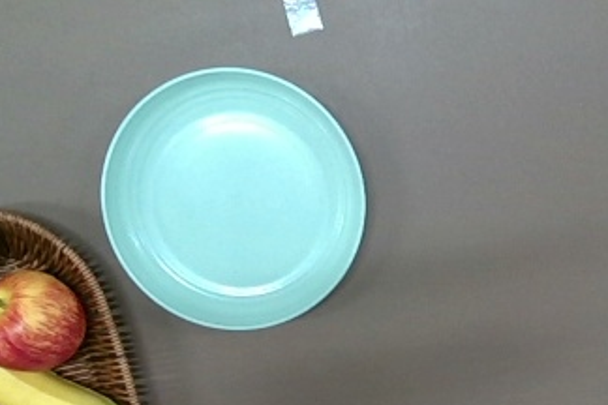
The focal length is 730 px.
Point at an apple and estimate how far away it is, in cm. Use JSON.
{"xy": [27, 325], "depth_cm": 51.1}
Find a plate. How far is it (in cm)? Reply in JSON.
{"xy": [231, 184], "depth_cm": 56.6}
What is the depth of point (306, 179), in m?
0.565
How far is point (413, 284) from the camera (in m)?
0.589
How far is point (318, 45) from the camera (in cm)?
54.9
